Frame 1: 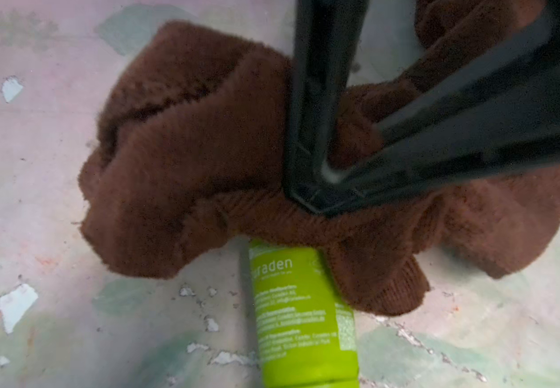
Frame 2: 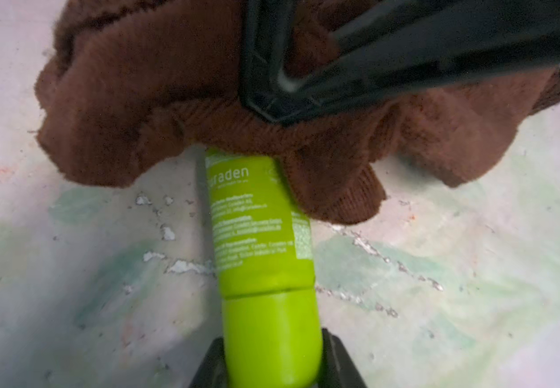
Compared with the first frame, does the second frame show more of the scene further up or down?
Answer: Down
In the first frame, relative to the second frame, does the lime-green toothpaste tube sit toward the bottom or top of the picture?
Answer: Bottom
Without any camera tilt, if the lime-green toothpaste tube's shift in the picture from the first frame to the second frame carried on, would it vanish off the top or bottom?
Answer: Top
